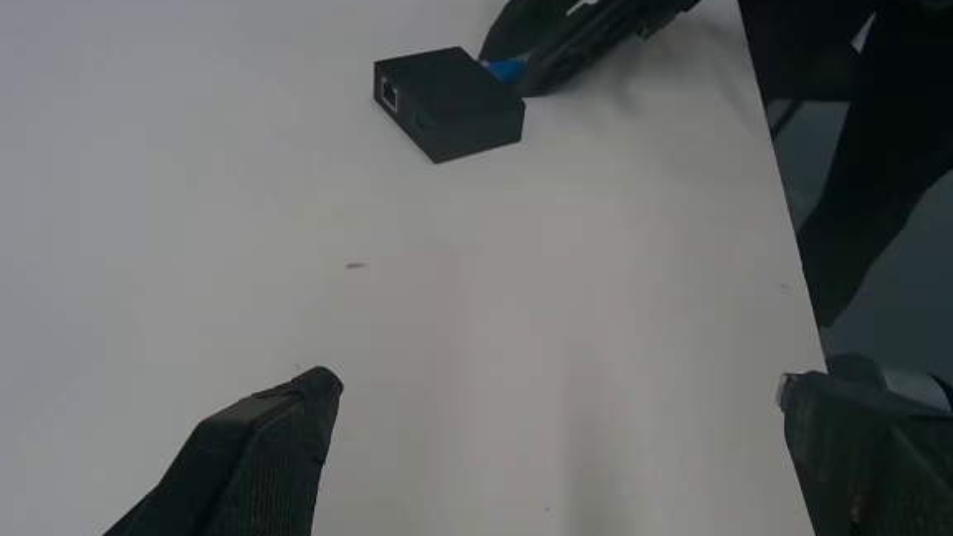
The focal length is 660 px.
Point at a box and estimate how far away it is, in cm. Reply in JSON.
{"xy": [449, 103], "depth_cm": 26.2}
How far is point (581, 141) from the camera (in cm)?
28.8
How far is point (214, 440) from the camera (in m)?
0.073
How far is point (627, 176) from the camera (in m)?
0.277
